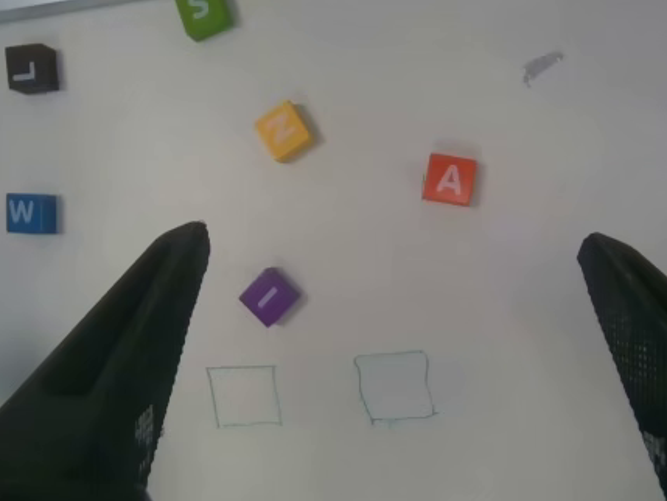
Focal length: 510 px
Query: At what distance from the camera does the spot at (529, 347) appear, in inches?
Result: The depth is 13.0 in.
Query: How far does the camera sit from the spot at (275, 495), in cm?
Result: That's 36.8 cm.
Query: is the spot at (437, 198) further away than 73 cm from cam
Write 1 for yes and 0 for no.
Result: 0
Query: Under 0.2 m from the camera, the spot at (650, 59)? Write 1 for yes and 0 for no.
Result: 0
